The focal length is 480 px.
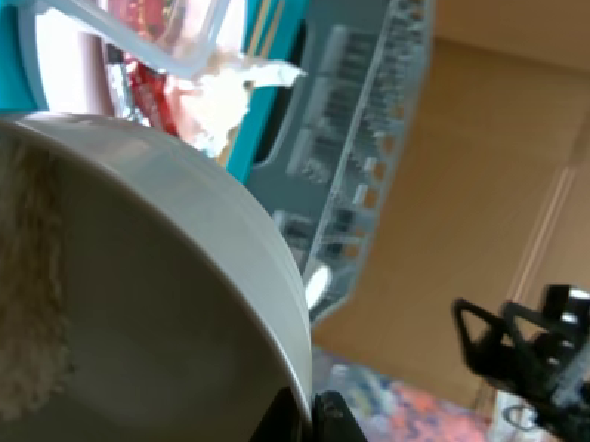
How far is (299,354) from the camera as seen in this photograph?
8.5 centimetres

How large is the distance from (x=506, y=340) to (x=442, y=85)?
0.741 m

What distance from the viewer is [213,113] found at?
32.4cm

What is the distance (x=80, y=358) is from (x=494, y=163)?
41.80 inches

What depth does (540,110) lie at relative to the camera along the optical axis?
40.99 inches

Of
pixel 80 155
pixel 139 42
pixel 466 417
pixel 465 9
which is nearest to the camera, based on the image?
pixel 80 155

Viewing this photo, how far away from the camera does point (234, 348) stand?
13.3 cm

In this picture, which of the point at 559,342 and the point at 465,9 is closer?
the point at 559,342

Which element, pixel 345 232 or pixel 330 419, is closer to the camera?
pixel 330 419

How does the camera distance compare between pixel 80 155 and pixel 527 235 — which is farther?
pixel 527 235

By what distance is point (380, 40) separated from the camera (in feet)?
1.525

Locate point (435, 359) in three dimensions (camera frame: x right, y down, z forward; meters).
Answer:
(0.323, 0.319, 1.079)

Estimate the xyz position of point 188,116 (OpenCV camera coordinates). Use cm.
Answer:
(-6.6, -6.5, 30.5)

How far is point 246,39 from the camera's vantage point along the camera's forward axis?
411 millimetres

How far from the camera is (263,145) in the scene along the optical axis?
1.571 feet

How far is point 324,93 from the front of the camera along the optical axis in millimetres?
477

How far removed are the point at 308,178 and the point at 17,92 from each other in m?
0.291

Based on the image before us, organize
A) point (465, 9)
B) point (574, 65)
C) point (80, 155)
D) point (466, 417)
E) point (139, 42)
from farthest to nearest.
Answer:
point (466, 417) > point (574, 65) > point (465, 9) > point (139, 42) > point (80, 155)

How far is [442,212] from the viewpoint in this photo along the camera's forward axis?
1085mm

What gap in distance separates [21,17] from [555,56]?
1.048 meters

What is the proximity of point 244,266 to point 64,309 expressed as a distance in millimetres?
88

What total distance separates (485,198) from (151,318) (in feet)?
3.399

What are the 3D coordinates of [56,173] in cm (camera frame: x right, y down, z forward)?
(-5.9, -1.2, 12.2)
